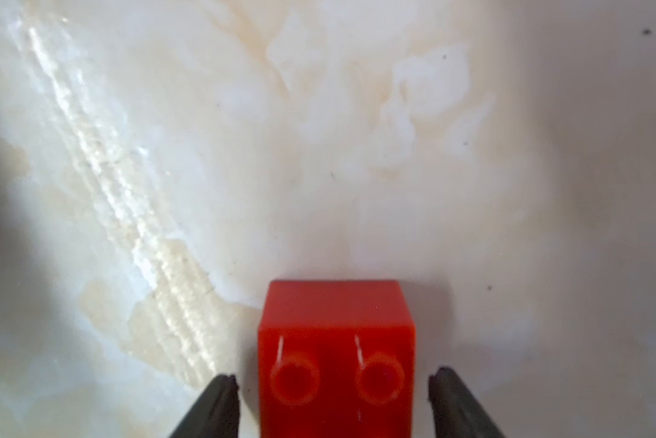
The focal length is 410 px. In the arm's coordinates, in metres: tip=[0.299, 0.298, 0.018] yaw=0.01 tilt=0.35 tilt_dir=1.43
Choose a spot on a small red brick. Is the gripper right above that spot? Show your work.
Small red brick: at (337, 332)
Where the gripper would land: (338, 400)
Gap right in the picture ≈ -0.001 m
Gap up in the picture ≈ 0.022 m
Picture right, in the arm's axes = (cos(yaw), sin(yaw)) = (cos(0.01), sin(0.01)) = (1.000, 0.010)
Picture up, in the arm's axes = (-sin(yaw), cos(yaw)) = (-0.010, 1.000)
Move = gap right · picture right + gap up · picture up = -0.001 · (1.000, 0.010) + 0.022 · (-0.010, 1.000) = (-0.001, 0.022) m
Goal = tip + move = (0.299, 0.298) + (-0.001, 0.022) = (0.298, 0.320) m
Distance to move = √((-0.001)² + 0.022²) = 0.022 m
Lined up (within 0.02 m)? 0.022 ≥ 0.02, so no
